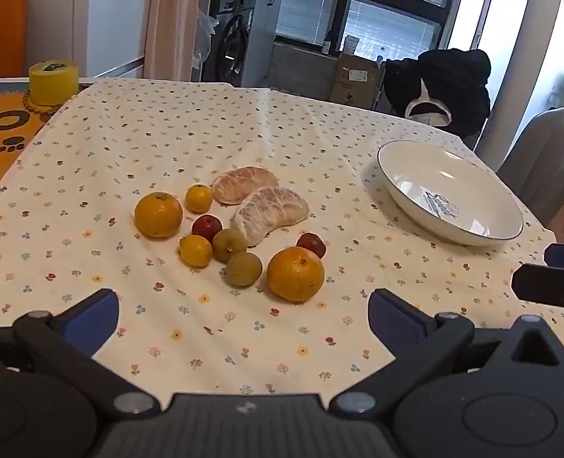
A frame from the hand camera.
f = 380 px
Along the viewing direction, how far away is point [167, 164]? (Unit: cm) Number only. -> 38.8
